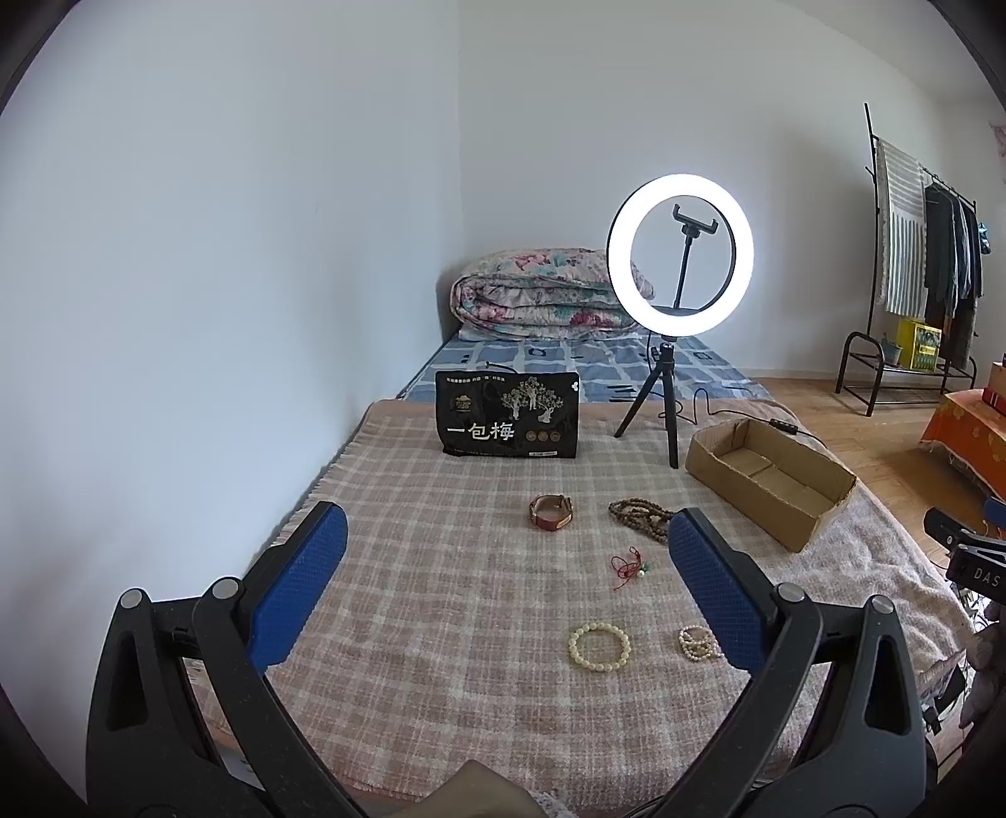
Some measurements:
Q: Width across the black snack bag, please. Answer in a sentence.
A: The width across the black snack bag works out to 14.0 cm.
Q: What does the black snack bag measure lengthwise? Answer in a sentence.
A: The length of the black snack bag is about 23.4 cm.
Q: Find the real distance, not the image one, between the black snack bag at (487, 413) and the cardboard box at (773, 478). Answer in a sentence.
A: The vector from the black snack bag at (487, 413) to the cardboard box at (773, 478) has a length of 49.8 cm.
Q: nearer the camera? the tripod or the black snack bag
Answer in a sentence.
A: Looking at the tripod and the black snack bag, what sits nearer the lens is the tripod.
